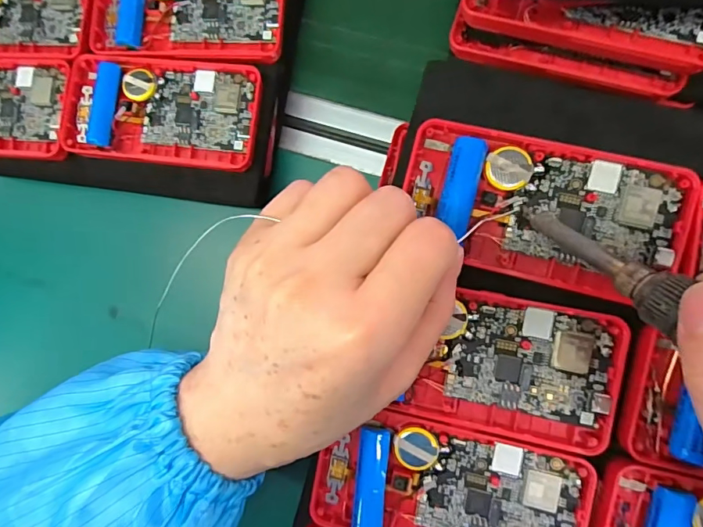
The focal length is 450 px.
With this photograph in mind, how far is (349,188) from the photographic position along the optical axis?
6.03 inches

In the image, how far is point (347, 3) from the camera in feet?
1.03

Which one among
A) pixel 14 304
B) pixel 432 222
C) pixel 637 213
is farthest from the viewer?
pixel 14 304

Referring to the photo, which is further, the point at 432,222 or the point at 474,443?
the point at 474,443

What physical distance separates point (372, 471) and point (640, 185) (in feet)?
0.57

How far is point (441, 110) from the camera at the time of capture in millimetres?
224

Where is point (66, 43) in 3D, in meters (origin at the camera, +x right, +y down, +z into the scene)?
(-0.180, -0.139, 0.271)

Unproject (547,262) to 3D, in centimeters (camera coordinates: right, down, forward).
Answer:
(8.8, -0.1, 20.9)

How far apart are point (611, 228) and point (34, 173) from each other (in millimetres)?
350

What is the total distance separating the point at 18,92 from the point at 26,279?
43.9 centimetres

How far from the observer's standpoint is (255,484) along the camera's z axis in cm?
18.1

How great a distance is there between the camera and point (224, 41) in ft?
0.87

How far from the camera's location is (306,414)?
14.8cm

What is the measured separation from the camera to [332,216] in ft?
0.49

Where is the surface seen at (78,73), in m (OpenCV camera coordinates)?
(-0.170, -0.119, 0.267)

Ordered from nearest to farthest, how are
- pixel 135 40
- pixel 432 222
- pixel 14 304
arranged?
pixel 432 222 < pixel 135 40 < pixel 14 304

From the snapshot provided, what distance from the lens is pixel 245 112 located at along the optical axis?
0.858ft

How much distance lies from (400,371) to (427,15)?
0.25 meters

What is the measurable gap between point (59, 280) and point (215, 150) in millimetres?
545

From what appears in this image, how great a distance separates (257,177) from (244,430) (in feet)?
0.54

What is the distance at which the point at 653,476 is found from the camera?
203 mm

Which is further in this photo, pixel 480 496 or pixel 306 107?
pixel 306 107

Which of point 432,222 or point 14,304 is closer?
point 432,222
